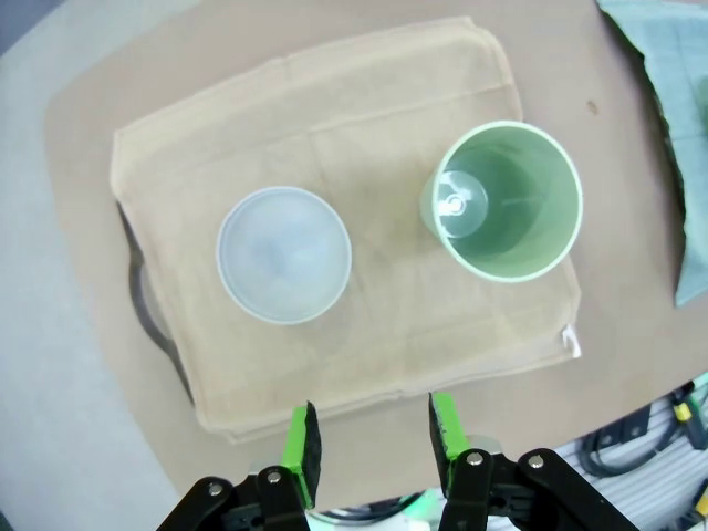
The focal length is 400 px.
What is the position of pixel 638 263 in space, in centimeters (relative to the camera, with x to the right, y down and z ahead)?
(32.2, -1.1, 36.6)

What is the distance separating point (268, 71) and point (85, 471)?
53.7 cm

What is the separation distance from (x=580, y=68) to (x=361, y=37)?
23.0 cm

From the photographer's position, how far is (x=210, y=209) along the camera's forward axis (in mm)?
354

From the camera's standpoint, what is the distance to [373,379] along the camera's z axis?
0.377 meters

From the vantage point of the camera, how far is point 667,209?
0.357 meters

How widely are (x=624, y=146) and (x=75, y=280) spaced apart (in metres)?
0.609

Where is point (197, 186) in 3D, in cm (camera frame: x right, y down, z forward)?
(-14.0, -8.1, 35.0)

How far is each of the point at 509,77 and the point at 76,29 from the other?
467 millimetres

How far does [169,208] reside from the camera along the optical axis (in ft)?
1.157

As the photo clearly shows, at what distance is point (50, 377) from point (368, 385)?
384 millimetres

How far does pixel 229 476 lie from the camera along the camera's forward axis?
413 mm

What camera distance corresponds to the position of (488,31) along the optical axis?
1.083 ft

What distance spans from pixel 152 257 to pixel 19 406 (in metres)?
0.322

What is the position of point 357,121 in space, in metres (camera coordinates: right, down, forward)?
(0.008, -0.137, 0.344)

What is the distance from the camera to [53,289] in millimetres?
364

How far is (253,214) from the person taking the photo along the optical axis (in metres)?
0.348

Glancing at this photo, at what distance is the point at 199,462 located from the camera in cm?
40.8
